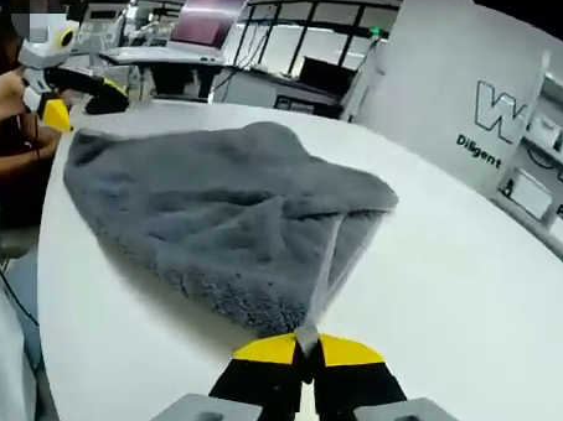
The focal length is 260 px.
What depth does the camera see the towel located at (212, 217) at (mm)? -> 220
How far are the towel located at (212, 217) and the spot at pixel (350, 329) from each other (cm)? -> 14.3
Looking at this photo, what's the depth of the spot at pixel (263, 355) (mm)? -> 83
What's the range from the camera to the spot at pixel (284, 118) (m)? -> 0.757
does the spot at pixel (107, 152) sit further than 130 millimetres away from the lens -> Yes
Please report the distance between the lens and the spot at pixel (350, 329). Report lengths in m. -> 0.174
